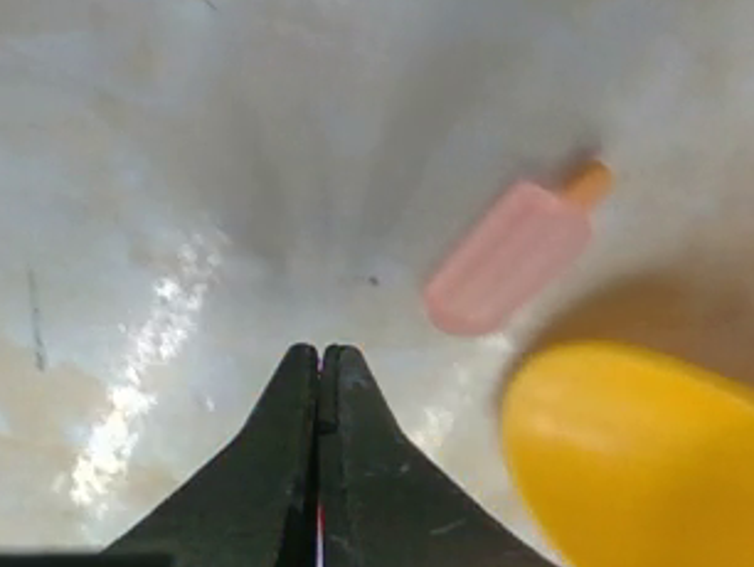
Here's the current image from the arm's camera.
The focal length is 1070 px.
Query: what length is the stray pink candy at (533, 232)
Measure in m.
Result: 0.036 m
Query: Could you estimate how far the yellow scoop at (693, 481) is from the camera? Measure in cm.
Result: 16.8 cm
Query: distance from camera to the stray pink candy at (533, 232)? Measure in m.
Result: 0.161 m
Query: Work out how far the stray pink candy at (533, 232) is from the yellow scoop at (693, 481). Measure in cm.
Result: 4.8 cm
